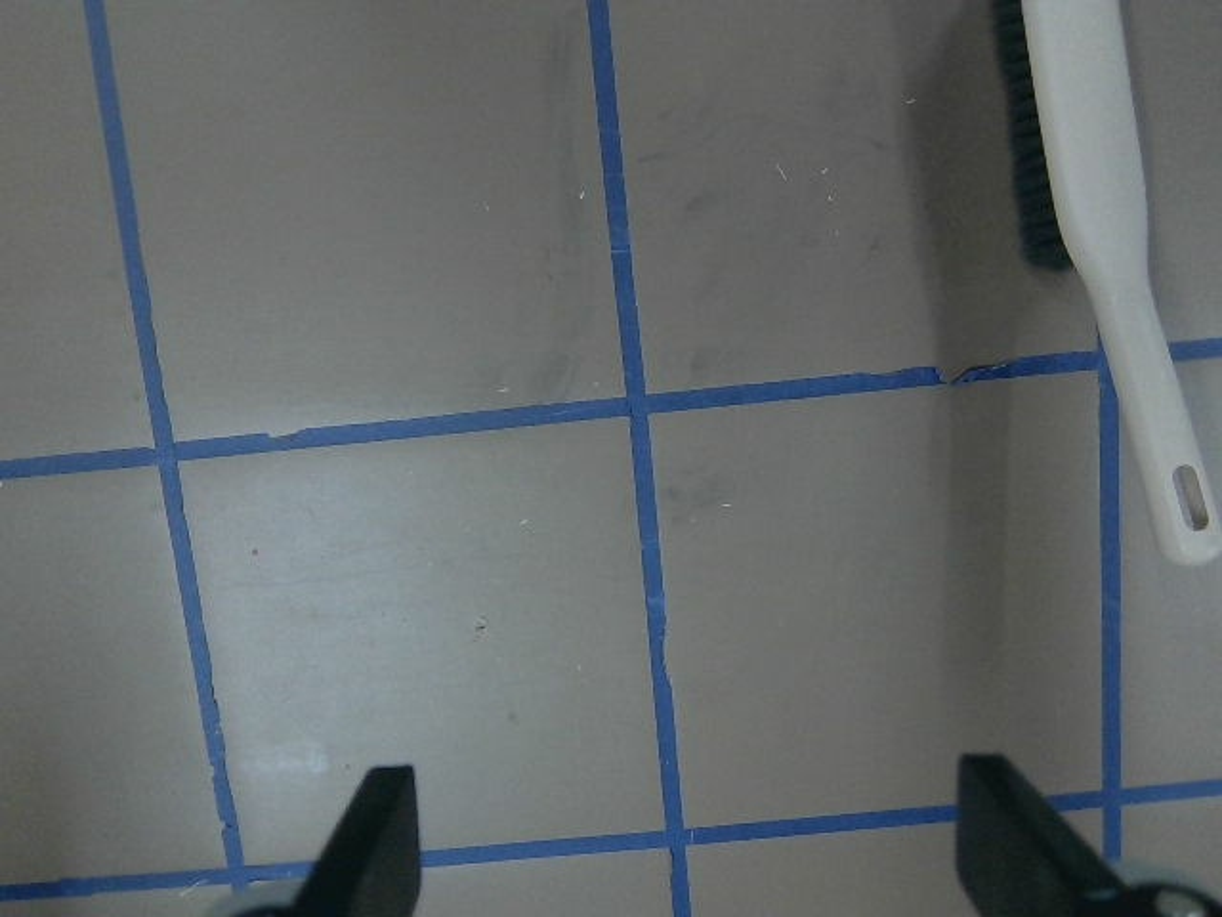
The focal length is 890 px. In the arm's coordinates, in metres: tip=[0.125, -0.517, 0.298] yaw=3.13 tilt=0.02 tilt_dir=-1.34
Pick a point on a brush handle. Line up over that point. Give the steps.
Brush handle: pixel (1075, 37)
Going straight down, the gripper lands at: (646, 524)
Gap right in the image ~ 0.185 m
Gap up in the image ~ 0.215 m
Image right, in the arm's axes = (cos(yaw), sin(yaw)) = (cos(3.13), sin(3.13)) = (-1.000, 0.012)
Image up, in the arm's axes = (-sin(yaw), cos(yaw)) = (-0.012, -1.000)
Move = gap right * image right + gap up * image up = 0.185 * (-1.000, 0.012) + 0.215 * (-0.012, -1.000) = (-0.188, -0.213) m
Goal = tip + move = (0.125, -0.517) + (-0.188, -0.213) = (-0.063, -0.730) m
Length of the move = sqrt((-0.188)**2 + (-0.213)**2) = 0.284 m
Lined up already (within 0.02 m)? 0.284 >= 0.02, so no
